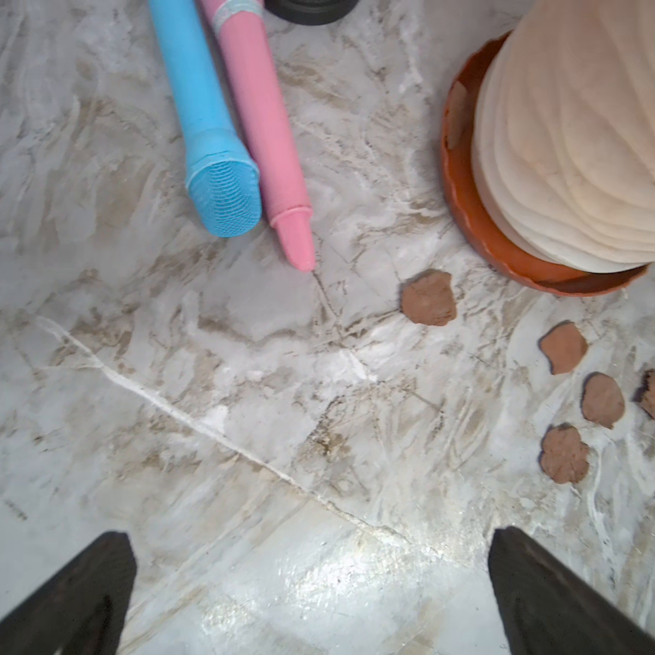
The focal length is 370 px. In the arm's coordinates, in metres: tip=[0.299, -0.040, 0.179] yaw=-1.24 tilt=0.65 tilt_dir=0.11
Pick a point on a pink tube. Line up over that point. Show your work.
Pink tube: at (238, 28)
Where the gripper would land: (273, 459)
Error right in the image ≈ -0.032 m
Error up in the image ≈ 0.274 m
Image right, in the arm's axes = (cos(yaw), sin(yaw)) = (cos(-1.24), sin(-1.24)) = (0.325, -0.946)
Image up, in the arm's axes = (-sin(yaw), cos(yaw)) = (0.946, 0.325)
Move = error right × image right + error up × image up = -0.032 × (0.325, -0.946) + 0.274 × (0.946, 0.325) = (0.249, 0.119) m
Goal = tip + move = (0.299, -0.040) + (0.249, 0.119) = (0.548, 0.079) m
Distance to move = √(0.249² + 0.119²) = 0.276 m
Lined up before moving (within 0.02 m)? 0.276 ≥ 0.02, so no
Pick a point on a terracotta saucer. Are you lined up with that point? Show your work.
Terracotta saucer: at (554, 278)
Where the gripper would land: (273, 459)
Error right in the image ≈ 0.224 m
Error up in the image ≈ 0.129 m
Image right, in the arm's axes = (cos(yaw), sin(yaw)) = (cos(-1.24), sin(-1.24)) = (0.325, -0.946)
Image up, in the arm's axes = (-sin(yaw), cos(yaw)) = (0.946, 0.325)
Move = error right × image right + error up × image up = 0.224 × (0.325, -0.946) + 0.129 × (0.946, 0.325) = (0.195, -0.170) m
Goal = tip + move = (0.299, -0.040) + (0.195, -0.170) = (0.494, -0.210) m
Distance to move = √(0.195² + (-0.170)²) = 0.259 m
Lined up (within 0.02 m)? 0.259 ≥ 0.02, so no
